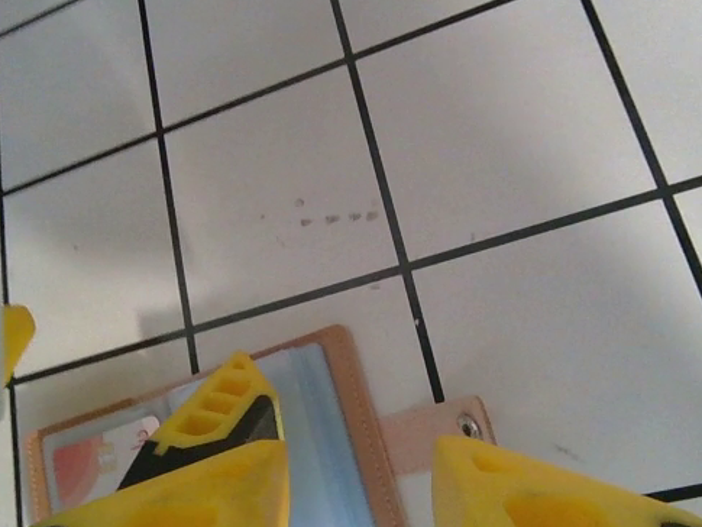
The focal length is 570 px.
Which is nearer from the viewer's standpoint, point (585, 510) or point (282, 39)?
point (585, 510)

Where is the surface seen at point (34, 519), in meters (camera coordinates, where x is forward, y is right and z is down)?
(0.254, -0.143, 0.115)

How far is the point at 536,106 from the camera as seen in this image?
0.228 m

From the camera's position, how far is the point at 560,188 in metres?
0.219

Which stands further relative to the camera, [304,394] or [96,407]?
[96,407]

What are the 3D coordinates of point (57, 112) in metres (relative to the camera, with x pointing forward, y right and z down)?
(0.300, -0.156, -0.080)

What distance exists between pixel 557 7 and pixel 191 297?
0.650ft

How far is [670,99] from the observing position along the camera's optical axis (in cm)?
21.4

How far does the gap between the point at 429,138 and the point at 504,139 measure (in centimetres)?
3.0

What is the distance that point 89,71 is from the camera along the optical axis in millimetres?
299

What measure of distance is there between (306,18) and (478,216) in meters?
0.127

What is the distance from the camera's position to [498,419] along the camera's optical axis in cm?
20.9

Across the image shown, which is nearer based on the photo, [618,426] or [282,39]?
[618,426]

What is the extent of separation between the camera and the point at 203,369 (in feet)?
0.807

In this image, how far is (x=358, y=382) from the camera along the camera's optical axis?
223 mm

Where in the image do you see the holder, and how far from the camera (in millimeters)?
[337,464], 216 millimeters

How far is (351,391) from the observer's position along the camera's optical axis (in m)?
0.223

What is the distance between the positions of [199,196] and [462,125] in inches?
4.82
